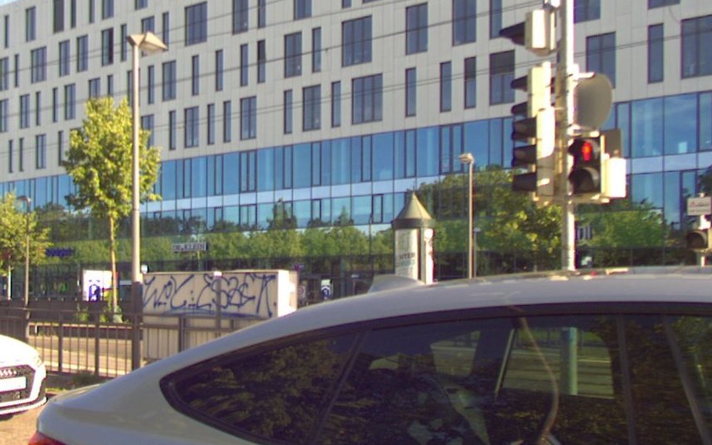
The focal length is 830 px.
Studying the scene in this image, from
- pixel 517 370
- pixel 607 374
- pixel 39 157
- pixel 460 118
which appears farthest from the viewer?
pixel 39 157

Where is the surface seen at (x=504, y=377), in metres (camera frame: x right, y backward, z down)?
(0.48, -2.87, 0.50)

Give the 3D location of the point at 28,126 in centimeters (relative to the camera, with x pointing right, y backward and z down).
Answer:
(-2635, -6412, -781)

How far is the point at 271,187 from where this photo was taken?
52.7 metres

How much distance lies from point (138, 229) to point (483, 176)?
37.6 meters

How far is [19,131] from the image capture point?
64947 millimetres

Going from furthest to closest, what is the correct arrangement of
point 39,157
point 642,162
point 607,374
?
point 39,157
point 642,162
point 607,374

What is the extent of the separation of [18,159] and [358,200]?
1239 inches

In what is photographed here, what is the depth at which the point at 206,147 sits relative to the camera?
55.8m

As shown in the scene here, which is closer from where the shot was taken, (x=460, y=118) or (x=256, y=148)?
(x=460, y=118)

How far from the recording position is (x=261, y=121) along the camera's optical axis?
53642 millimetres

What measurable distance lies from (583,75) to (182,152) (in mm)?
49523

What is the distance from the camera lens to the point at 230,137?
54605 mm

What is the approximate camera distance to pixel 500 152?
153 feet

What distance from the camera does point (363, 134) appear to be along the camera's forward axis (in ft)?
165

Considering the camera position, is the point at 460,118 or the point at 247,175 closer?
the point at 460,118

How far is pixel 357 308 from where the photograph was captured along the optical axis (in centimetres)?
222

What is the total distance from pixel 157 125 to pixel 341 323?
57.4 m

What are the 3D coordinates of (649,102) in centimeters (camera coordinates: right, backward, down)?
(1348, -4365, -543)

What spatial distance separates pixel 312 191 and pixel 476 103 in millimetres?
10740

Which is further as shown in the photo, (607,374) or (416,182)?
(416,182)

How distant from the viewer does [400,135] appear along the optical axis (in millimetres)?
49001

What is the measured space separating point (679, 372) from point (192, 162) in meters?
55.4
